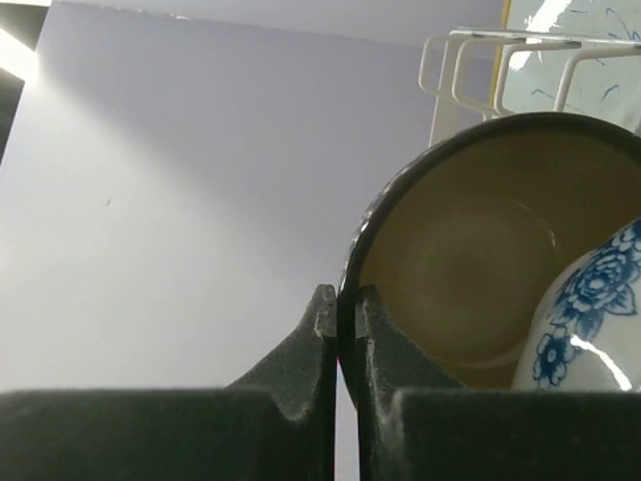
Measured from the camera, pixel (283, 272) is 0.64 meters away.
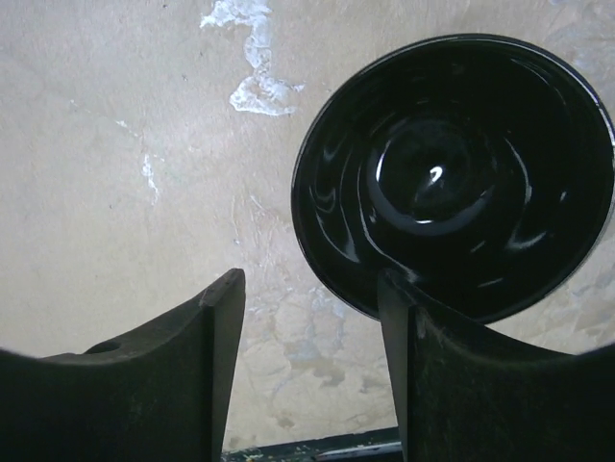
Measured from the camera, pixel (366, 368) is 0.25 meters away.
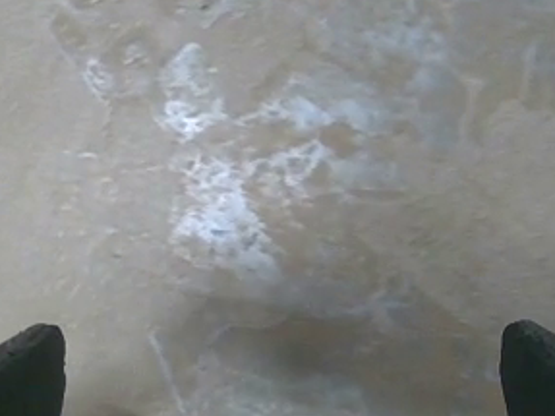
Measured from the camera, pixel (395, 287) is 0.17 meters away.
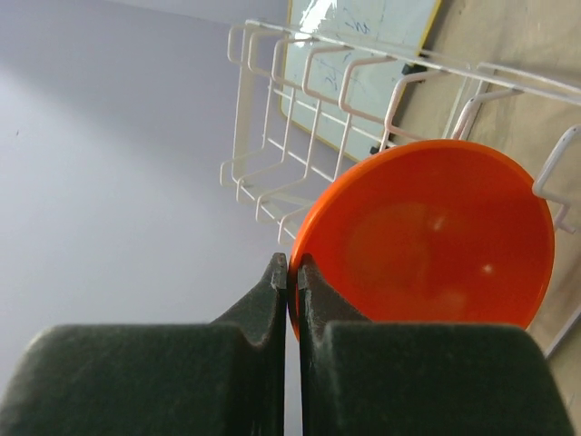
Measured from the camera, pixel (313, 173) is 0.67 meters away.
